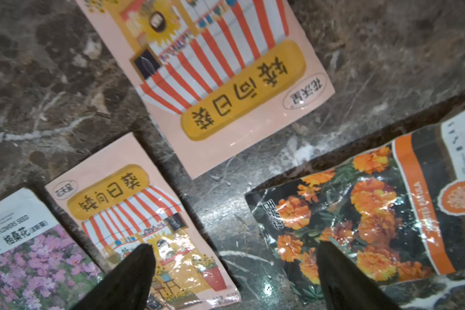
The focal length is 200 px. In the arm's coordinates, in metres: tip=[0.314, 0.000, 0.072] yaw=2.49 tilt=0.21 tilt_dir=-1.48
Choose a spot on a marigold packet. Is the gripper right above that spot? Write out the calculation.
Marigold packet: at (417, 206)
Where the gripper would land: (247, 184)
Gap right in the picture: about 0.118 m
Gap up in the picture: about -0.005 m
Picture right, in the arm's axes = (cos(yaw), sin(yaw)) = (cos(2.49), sin(2.49)) = (-0.795, 0.606)
Picture up, in the arm's axes = (-sin(yaw), cos(yaw)) = (-0.606, -0.795)
Move = gap right * picture right + gap up * picture up = 0.118 * (-0.795, 0.606) + (-0.005) * (-0.606, -0.795) = (-0.091, 0.075) m
Goal = tip + move = (0.314, 0.000) + (-0.091, 0.075) = (0.223, 0.075) m
Length of the move = sqrt((-0.091)^2 + 0.075^2) = 0.118 m
Lined up (within 0.02 m)? 0.118 >= 0.02, so no
